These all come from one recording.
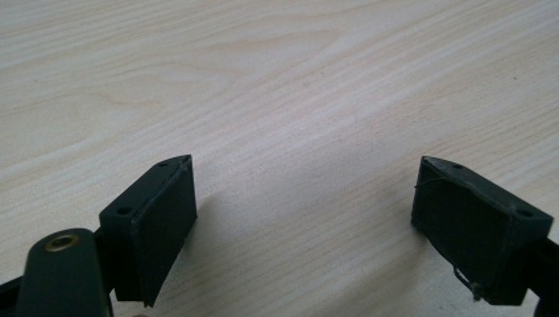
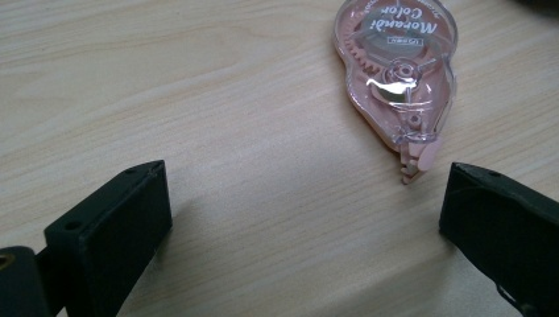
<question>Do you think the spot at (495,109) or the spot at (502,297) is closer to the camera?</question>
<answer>the spot at (502,297)</answer>
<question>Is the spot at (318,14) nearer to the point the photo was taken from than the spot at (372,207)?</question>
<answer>no</answer>
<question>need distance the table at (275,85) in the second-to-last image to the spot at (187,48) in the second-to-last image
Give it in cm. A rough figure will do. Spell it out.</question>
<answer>five centimetres</answer>
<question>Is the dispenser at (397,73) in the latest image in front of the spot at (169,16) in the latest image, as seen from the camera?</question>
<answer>yes</answer>
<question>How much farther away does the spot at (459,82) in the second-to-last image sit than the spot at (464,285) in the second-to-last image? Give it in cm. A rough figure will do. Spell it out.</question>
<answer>four centimetres</answer>
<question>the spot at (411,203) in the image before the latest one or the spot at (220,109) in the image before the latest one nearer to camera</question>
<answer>the spot at (411,203) in the image before the latest one</answer>
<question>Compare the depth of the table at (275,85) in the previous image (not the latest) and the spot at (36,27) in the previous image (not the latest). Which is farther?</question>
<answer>the spot at (36,27) in the previous image (not the latest)</answer>
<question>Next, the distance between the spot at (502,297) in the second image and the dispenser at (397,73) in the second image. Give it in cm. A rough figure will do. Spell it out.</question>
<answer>nine centimetres</answer>
